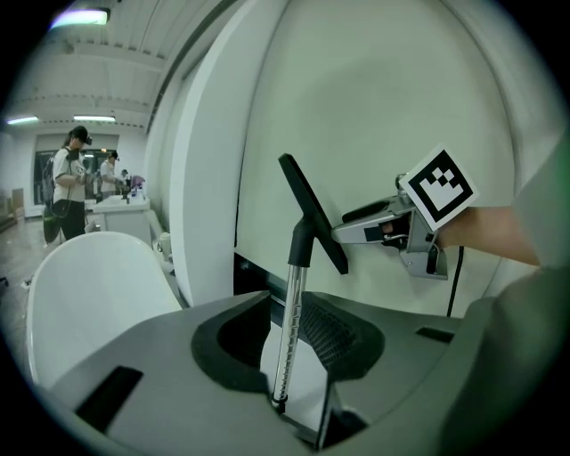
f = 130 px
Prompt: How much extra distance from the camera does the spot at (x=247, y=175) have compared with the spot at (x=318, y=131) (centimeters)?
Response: 14.0

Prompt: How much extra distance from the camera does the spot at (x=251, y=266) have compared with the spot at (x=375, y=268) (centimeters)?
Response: 52.7

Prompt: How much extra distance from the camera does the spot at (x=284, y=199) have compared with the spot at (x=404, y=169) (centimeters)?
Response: 15.3

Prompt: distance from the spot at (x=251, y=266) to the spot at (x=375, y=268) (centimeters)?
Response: 67.8

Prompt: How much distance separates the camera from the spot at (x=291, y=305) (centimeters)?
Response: 20.3

